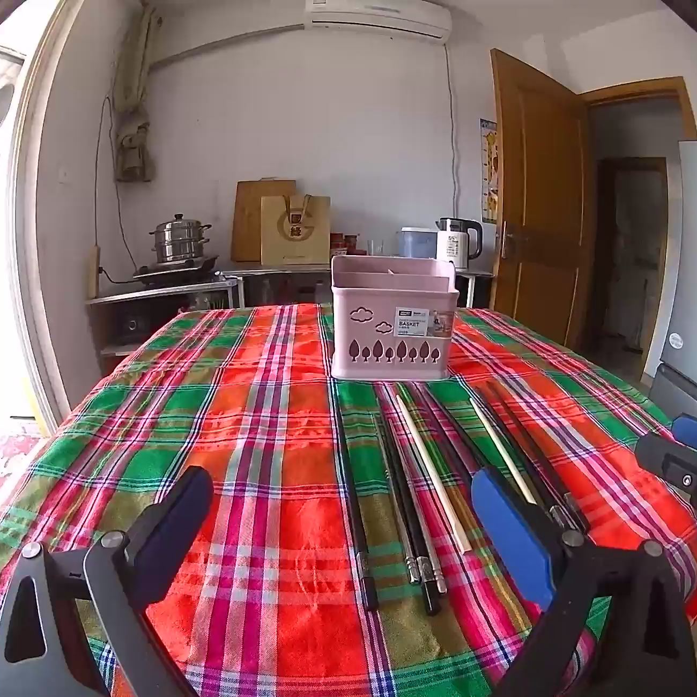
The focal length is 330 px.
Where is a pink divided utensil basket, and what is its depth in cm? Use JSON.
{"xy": [393, 306], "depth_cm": 35.7}
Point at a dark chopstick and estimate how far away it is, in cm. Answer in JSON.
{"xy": [354, 516], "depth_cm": 20.3}
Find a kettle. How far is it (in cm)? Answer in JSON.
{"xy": [453, 238], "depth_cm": 126.4}
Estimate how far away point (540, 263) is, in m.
1.388
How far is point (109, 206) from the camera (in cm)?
114.5
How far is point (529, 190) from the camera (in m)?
1.211
